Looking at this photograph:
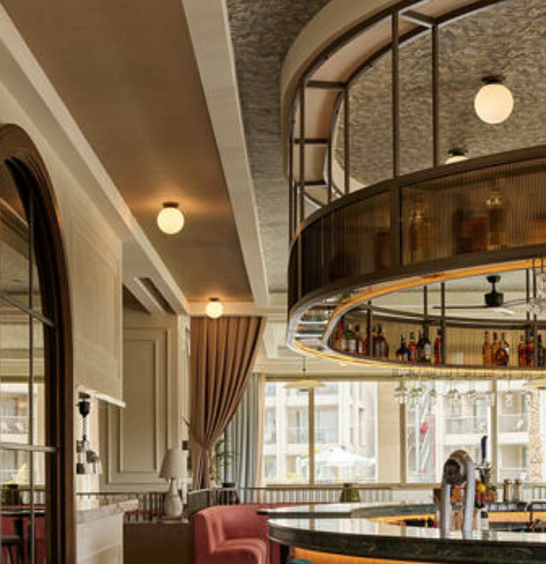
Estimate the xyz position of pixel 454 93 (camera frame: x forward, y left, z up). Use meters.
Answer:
(5.83, -0.96, 0.99)

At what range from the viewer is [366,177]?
7.52m

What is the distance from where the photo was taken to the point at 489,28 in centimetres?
505

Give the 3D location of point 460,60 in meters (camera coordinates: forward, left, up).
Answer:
(5.40, -0.92, 1.07)

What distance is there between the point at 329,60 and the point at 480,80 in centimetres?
121

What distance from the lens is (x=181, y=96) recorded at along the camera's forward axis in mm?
5275

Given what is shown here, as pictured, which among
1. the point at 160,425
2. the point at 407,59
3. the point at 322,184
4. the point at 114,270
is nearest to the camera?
the point at 407,59

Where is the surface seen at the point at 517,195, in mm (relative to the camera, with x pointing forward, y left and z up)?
(3881, -873, 298)

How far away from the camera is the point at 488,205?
395 cm

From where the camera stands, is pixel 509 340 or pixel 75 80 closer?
pixel 75 80

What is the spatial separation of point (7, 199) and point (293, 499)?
9.31 m

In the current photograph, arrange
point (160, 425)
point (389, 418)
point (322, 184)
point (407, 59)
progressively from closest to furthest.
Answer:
point (407, 59) → point (322, 184) → point (160, 425) → point (389, 418)

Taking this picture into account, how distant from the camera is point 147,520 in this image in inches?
358

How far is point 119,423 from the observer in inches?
429

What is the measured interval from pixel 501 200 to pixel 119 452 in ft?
25.1

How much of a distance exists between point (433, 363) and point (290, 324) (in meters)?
2.21

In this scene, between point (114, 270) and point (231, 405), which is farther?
point (231, 405)

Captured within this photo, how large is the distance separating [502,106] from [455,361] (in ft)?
9.73

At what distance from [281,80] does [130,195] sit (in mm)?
1960

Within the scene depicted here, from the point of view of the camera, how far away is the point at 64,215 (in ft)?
19.4

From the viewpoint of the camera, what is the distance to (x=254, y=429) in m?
14.0

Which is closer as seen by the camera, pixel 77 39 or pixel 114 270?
pixel 77 39

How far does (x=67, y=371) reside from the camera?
5.66 m
